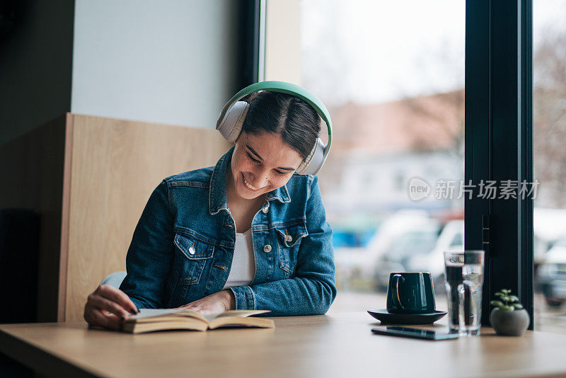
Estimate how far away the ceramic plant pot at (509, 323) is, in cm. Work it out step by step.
Endpoints: (490, 322), (529, 322)
Physical size ≈ 8.6 cm
Size in pixels = 529 - 490 = 39 px
Focal length ≈ 560 px
Distance = focal length × physical size / size in pixels = 560 × 8.6 / 39 = 123.5 cm
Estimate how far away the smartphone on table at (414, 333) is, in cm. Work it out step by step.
Endpoints: (371, 328), (458, 338)
Physical size ≈ 18.5 cm
Size in pixels = √((458 - 371)² + (338 - 328)²) = 88 px
Distance = focal length × physical size / size in pixels = 560 × 18.5 / 88 = 117.7 cm
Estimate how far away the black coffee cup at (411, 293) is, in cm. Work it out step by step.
Endpoints: (386, 294), (434, 294)
Physical size ≈ 12.1 cm
Size in pixels = 434 - 386 = 48 px
Distance = focal length × physical size / size in pixels = 560 × 12.1 / 48 = 141.2 cm
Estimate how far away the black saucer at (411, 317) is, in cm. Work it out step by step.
Endpoints: (368, 313), (446, 315)
Physical size ≈ 19.6 cm
Size in pixels = √((446 - 368)² + (315 - 313)²) = 78 px
Distance = focal length × physical size / size in pixels = 560 × 19.6 / 78 = 140.7 cm
